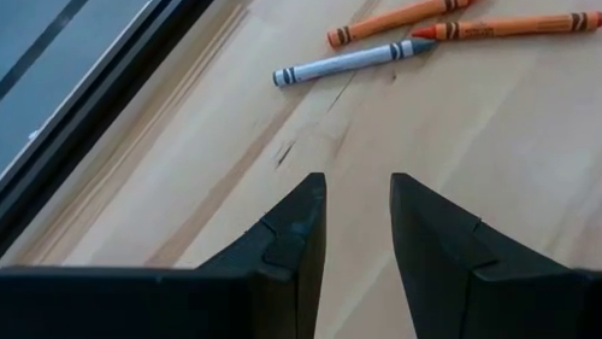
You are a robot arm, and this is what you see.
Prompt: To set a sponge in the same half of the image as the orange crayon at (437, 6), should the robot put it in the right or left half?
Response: right

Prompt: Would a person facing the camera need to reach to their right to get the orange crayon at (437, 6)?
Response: no

